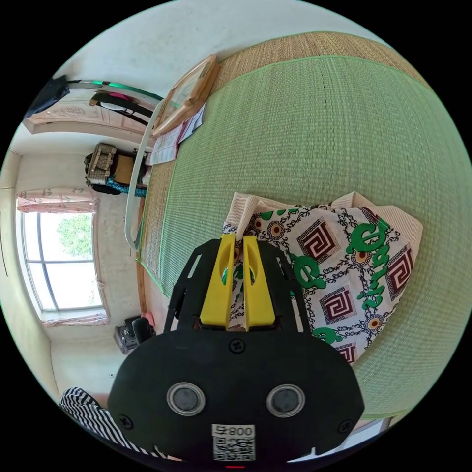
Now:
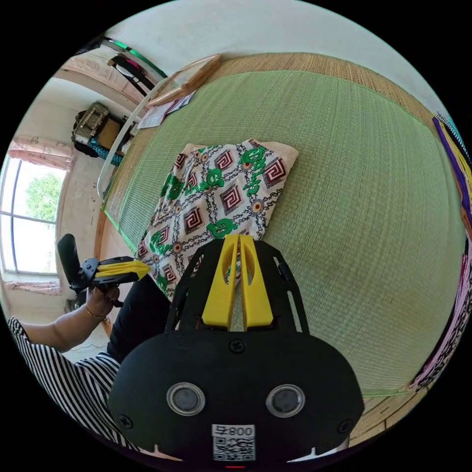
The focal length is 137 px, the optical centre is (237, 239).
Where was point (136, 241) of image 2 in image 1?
hidden
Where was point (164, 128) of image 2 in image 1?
[182, 162]
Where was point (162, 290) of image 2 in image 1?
hidden
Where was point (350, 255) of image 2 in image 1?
out of view
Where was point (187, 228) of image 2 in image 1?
hidden
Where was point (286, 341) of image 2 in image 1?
on the gripper
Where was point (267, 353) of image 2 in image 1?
on the gripper
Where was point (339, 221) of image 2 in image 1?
out of view
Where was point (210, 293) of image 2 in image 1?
on the gripper
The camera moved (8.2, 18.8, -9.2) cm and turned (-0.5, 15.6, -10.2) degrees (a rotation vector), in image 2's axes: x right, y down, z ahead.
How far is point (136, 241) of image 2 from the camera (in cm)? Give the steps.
Same point in image 1: hidden, so can't triangulate
Estimated depth: about 41.2 cm
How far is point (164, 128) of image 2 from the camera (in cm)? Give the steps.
Same point in image 1: (182, 162)
Lens distortion: too large to triangulate
Estimated depth: about 43.2 cm
